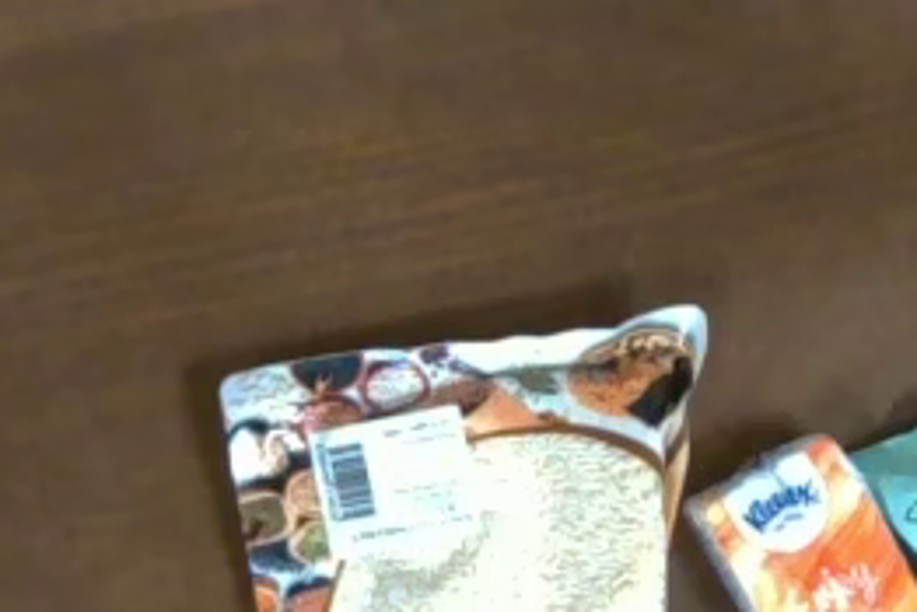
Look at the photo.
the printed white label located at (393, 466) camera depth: 35.7 centimetres
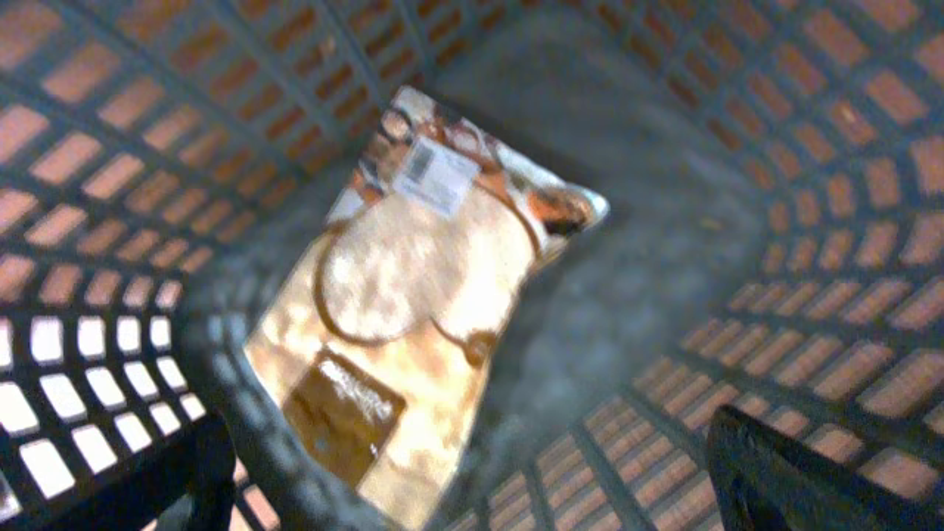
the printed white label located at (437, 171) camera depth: 31.0 centimetres
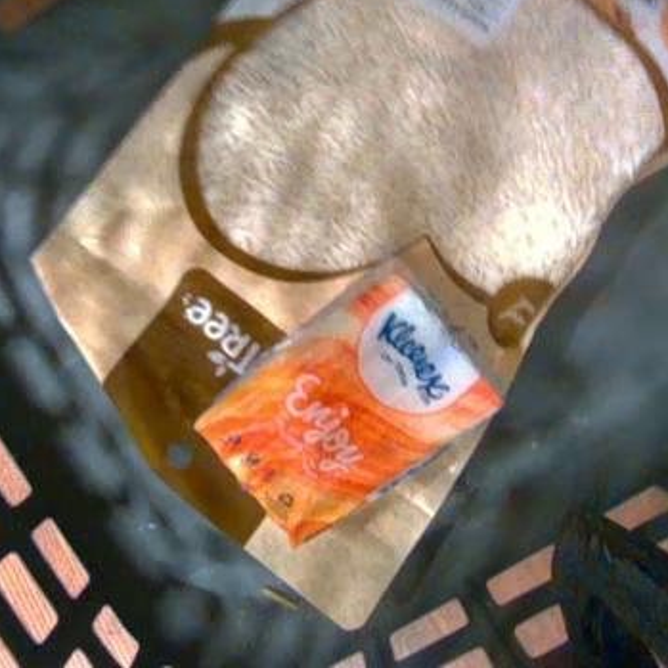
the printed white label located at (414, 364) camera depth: 16.6 centimetres
